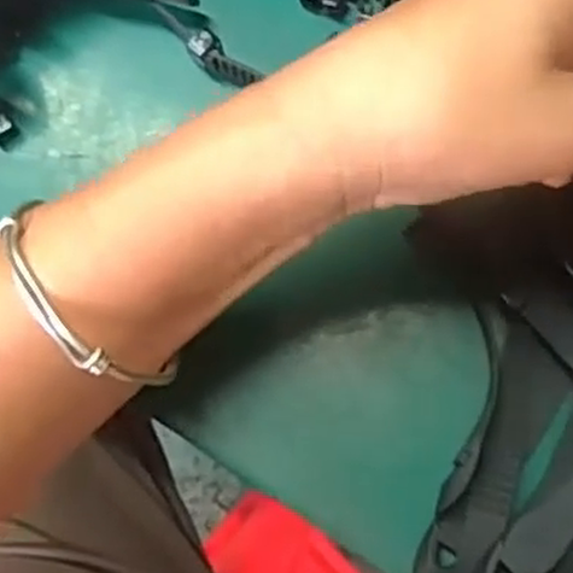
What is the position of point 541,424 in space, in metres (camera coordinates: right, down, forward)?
(0.082, 0.044, 0.282)

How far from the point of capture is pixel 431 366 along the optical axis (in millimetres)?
294

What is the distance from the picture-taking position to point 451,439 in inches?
11.33

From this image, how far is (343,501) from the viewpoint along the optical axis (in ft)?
0.95

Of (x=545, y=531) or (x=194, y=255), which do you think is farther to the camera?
(x=545, y=531)

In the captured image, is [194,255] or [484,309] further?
[484,309]

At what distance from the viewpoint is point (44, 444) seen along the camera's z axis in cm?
25.4

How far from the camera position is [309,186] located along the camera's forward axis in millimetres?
214

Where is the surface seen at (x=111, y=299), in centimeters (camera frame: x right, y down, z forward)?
(-4.4, 0.3, 22.7)

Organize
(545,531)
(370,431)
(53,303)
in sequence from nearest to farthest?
1. (53,303)
2. (545,531)
3. (370,431)

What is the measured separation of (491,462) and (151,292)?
125mm

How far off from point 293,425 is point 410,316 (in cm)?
5.3

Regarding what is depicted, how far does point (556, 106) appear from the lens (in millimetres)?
205

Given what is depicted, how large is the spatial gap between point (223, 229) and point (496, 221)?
0.11 m

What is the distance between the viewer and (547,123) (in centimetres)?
20.6

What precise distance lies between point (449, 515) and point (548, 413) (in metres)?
0.05

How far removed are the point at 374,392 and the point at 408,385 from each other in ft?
0.04

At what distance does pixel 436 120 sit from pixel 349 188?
27 millimetres

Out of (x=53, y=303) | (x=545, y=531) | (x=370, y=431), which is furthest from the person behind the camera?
(x=370, y=431)

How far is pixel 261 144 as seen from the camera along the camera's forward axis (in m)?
0.21

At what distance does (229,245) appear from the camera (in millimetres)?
228

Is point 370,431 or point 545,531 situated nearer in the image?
point 545,531

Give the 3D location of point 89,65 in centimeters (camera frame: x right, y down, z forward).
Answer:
(-7.2, -8.1, 33.0)
